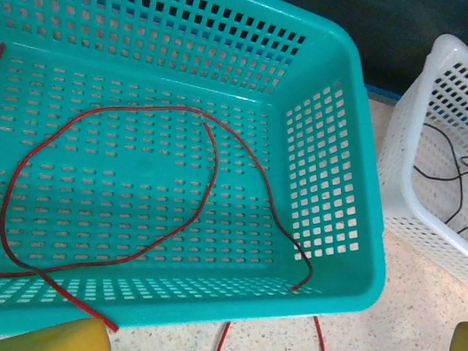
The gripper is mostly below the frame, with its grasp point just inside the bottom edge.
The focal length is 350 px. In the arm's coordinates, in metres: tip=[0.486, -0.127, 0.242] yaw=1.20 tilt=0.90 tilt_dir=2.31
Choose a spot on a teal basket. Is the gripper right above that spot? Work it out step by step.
Teal basket: at (272, 68)
Spot straight below the gripper: (174, 329)
Error right in the picture: about 0.088 m
Error up in the picture: about 0.252 m
Picture right, in the arm's axes = (cos(yaw), sin(yaw)) = (cos(1.20), sin(1.20)) = (0.362, 0.932)
Picture up, in the arm's axes = (-sin(yaw), cos(yaw)) = (-0.932, 0.362)
Move = error right * picture right + error up * picture up = 0.088 * (0.362, 0.932) + 0.252 * (-0.932, 0.362) = (-0.203, 0.173) m
Goal = tip + move = (0.486, -0.127) + (-0.203, 0.173) = (0.283, 0.046) m
Length of the move = sqrt((-0.203)^2 + 0.173^2) = 0.267 m
Lined up (within 0.02 m)? 0.267 >= 0.02, so no
